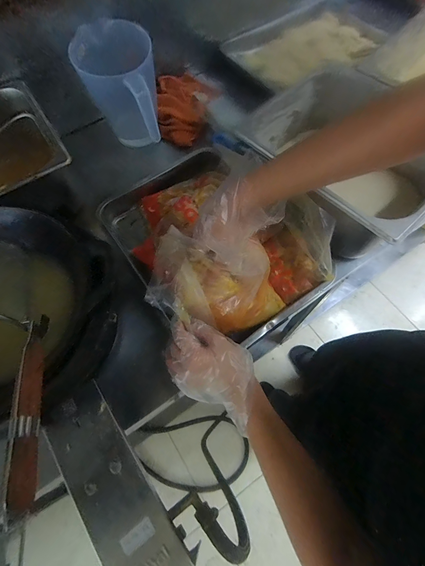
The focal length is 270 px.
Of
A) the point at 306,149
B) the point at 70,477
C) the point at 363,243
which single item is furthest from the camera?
the point at 363,243

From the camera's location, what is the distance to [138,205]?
1.848ft

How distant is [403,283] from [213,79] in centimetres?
120.7

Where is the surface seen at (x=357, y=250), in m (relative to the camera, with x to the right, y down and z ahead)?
(0.258, -0.058, 0.482)

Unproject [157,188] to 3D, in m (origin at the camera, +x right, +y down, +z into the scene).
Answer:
(-0.114, -0.198, 0.564)

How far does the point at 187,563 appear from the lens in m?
0.297

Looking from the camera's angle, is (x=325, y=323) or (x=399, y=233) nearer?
(x=399, y=233)

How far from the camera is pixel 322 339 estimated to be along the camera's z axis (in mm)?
1230

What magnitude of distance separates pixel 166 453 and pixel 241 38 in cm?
139.4

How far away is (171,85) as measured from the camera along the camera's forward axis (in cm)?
66.2

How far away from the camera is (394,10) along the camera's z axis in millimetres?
783

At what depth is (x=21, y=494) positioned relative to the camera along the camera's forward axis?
20.5 cm

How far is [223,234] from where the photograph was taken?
338 millimetres

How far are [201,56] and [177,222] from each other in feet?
1.756

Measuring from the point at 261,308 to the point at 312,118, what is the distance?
1.363 ft

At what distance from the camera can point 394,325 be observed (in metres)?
1.216

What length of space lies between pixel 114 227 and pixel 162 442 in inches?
37.53

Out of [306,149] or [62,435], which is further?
[62,435]

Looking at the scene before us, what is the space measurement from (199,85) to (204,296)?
0.610 metres

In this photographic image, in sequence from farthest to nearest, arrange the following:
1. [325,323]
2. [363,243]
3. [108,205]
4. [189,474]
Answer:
[325,323]
[189,474]
[108,205]
[363,243]

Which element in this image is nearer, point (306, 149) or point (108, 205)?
point (306, 149)

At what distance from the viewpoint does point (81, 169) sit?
24.37 inches

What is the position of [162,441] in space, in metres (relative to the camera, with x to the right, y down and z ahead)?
(-0.205, 0.654, 1.113)
